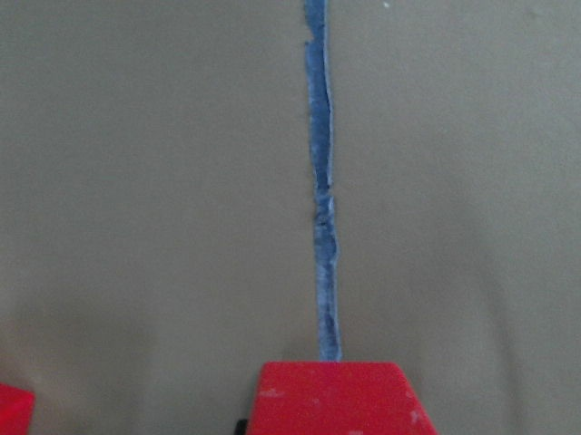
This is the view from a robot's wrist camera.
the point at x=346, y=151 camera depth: 0.161 metres.
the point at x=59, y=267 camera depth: 0.164 metres.
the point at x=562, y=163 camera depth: 0.159 metres.
